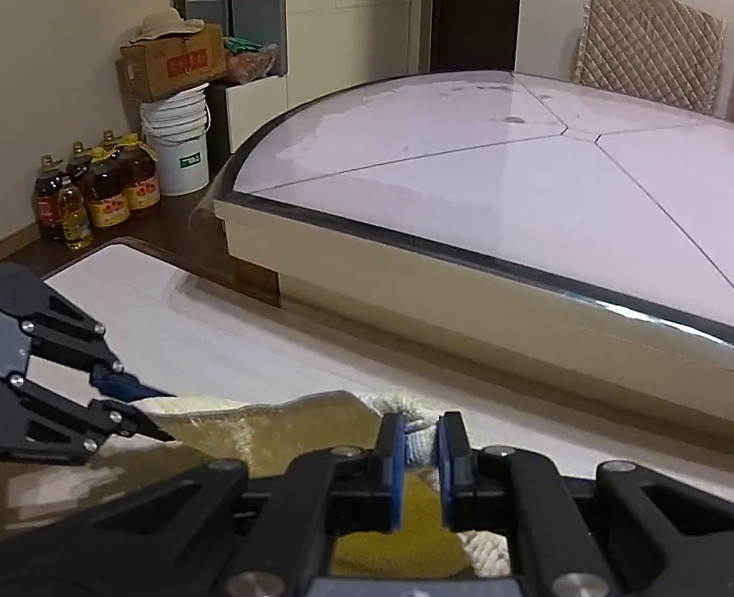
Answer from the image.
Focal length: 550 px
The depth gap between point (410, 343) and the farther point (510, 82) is 17.3 inches.
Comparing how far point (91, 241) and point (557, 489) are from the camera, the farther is point (91, 241).
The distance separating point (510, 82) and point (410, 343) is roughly 25.3 inches.
